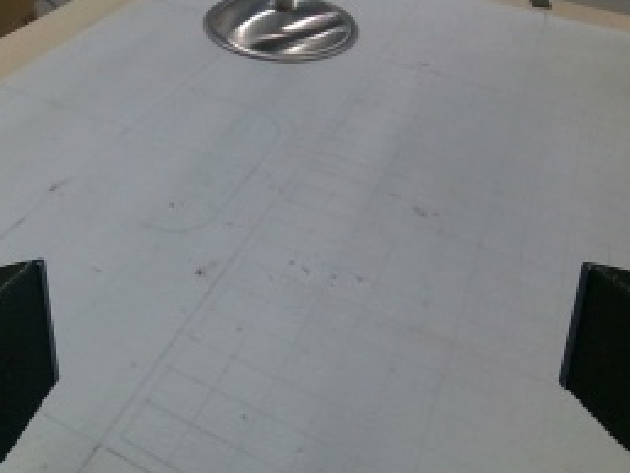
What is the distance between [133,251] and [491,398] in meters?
0.202

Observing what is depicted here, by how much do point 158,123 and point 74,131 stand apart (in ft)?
0.196

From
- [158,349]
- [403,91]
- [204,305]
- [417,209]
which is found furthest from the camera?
[403,91]

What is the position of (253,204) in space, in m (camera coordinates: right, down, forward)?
(-0.039, -0.020, 0.335)

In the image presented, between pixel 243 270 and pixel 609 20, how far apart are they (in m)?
0.571

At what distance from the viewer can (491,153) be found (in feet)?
1.327

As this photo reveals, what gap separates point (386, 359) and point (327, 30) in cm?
35.4

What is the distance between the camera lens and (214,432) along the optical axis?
228 millimetres

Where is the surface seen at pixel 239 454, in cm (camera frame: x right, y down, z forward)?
(-3.3, 9.3, 22.2)

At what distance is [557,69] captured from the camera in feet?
1.675

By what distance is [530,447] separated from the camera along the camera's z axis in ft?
0.800

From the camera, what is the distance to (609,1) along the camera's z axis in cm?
231.5

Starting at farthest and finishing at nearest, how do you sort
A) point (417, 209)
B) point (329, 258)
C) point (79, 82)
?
1. point (79, 82)
2. point (417, 209)
3. point (329, 258)

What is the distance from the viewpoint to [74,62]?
1.426ft

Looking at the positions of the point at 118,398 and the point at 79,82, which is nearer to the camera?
the point at 118,398

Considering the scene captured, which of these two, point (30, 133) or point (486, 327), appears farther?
point (30, 133)

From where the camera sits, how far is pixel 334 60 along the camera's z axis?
482 mm

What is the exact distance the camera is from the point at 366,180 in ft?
1.198

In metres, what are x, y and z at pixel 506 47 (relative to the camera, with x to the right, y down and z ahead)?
(0.180, -0.179, 0.534)

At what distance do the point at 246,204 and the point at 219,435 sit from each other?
0.151m

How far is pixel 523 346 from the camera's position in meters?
0.283

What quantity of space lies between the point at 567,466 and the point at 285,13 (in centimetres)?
44.5

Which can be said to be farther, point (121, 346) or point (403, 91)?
point (403, 91)
